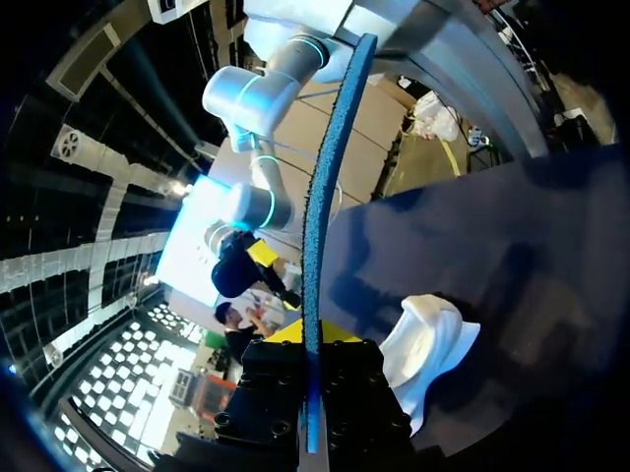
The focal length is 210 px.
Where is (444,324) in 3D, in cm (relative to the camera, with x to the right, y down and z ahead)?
(15.0, 9.7, 19.1)

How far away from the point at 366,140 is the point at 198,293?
99.22 inches

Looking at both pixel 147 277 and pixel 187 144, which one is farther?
pixel 147 277

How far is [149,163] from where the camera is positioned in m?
3.845

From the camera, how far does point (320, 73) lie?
46.4cm

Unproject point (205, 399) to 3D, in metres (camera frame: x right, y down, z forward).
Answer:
(-1.557, 2.290, 2.032)

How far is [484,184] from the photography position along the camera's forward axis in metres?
0.277

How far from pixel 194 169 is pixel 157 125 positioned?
7.468ft

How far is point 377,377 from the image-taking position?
0.063m

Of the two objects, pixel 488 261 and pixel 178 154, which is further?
pixel 178 154

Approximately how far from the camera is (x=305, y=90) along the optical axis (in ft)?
6.777

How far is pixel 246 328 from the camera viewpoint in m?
1.895

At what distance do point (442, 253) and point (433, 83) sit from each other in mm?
533

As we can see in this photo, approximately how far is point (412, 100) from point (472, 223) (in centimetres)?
277.0

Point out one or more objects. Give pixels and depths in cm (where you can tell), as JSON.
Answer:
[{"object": "white shoe", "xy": [428, 344]}, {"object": "insole", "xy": [325, 197], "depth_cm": 7.0}]

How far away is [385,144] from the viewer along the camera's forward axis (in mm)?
2399

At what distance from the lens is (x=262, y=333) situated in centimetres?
180.5

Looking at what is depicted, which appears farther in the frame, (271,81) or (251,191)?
(251,191)
